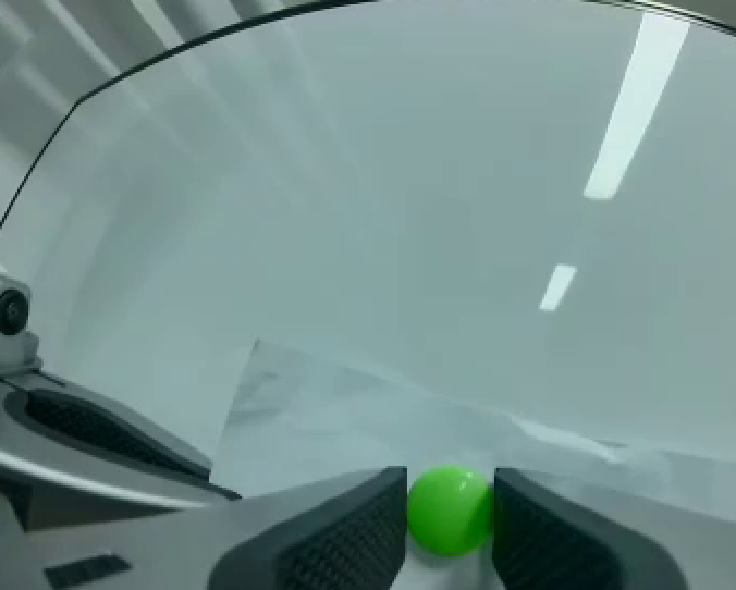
the crumpled paper at (332, 408) camera distance: 5 inches
measured depth of the green magnet at (449, 510): 4 inches
the spot at pixel (643, 277) vs the spot at pixel (565, 220) nearer: the spot at pixel (643, 277)
distance from camera to the spot at pixel (290, 301): 6 inches
direct distance the green magnet at (449, 510)–the crumpled paper at (332, 408): 2 inches
camera range to the spot at pixel (388, 146): 7 inches
